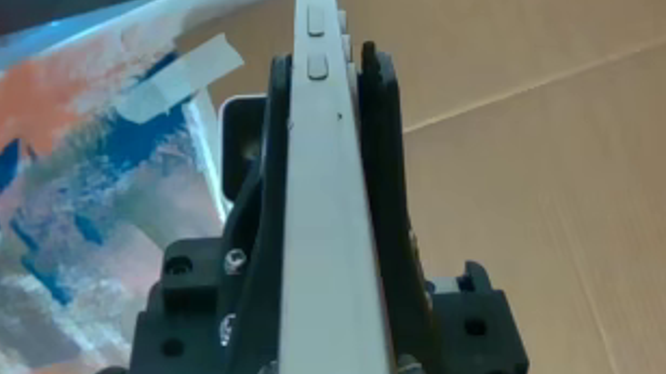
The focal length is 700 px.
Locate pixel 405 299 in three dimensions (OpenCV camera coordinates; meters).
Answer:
(0.014, 0.022, 0.142)

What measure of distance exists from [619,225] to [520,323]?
155 millimetres

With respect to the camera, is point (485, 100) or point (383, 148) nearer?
point (383, 148)

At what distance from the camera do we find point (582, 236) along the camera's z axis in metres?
0.775

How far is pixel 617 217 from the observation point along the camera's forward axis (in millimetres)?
762

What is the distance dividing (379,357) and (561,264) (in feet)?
2.460

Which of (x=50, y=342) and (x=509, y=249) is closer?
(x=509, y=249)

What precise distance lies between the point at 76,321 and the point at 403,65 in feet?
1.868

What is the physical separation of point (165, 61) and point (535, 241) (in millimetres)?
515

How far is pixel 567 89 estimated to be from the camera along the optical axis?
2.516 ft

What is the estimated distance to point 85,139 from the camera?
95.7 centimetres

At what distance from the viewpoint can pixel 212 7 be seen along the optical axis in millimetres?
890

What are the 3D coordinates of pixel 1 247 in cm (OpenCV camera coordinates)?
(-47.6, 8.6, 100.0)

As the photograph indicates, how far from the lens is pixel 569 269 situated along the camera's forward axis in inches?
30.80

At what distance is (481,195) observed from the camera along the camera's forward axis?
2.643ft

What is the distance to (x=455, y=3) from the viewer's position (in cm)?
79.9

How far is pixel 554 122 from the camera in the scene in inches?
30.47

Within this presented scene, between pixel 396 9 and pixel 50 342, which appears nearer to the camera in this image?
pixel 396 9

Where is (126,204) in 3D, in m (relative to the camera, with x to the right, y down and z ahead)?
(-0.279, 0.023, 0.944)

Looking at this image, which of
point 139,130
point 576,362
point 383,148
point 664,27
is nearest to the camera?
point 383,148

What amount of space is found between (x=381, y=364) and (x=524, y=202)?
742 mm

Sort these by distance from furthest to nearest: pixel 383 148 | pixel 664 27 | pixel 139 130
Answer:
pixel 139 130, pixel 664 27, pixel 383 148

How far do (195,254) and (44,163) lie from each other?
0.864m
